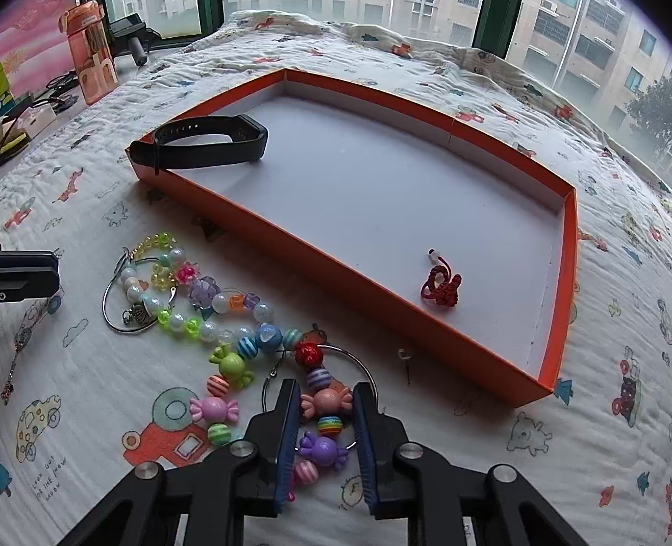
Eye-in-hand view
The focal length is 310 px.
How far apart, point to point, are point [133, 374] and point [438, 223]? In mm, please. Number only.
190
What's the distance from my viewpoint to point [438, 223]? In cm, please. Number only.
18.8
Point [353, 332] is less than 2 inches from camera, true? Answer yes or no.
no
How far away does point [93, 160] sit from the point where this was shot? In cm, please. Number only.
23.2
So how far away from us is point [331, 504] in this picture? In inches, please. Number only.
3.8
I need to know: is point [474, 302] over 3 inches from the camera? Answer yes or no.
yes
